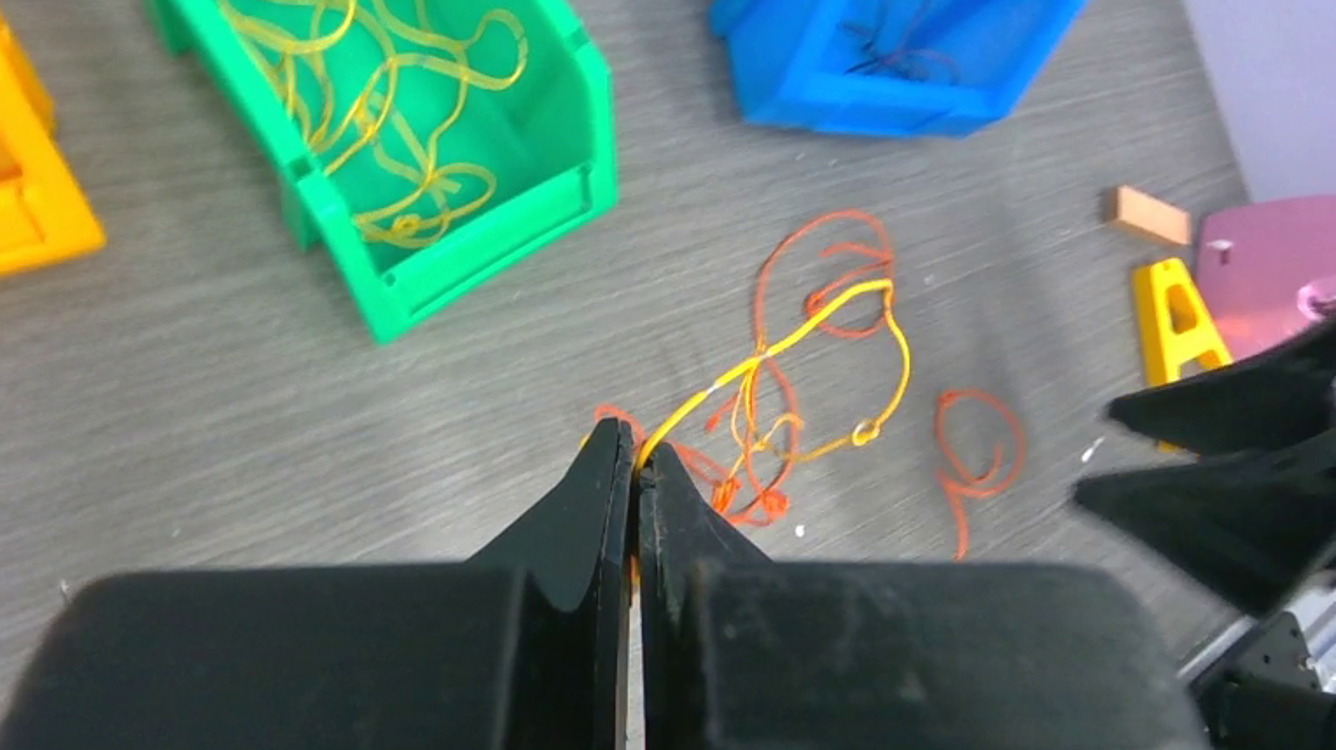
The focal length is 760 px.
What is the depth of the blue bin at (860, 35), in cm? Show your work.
True span ≈ 17.3 cm
Endpoints: (721, 35), (1062, 35)
Span in the image = 1062 − 721 = 341 px
Distance = focal length × true span / span in the image = 760 × 17.3 / 341 = 38.6 cm
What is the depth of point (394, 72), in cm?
32.7
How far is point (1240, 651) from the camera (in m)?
0.510
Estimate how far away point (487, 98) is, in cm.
34.6
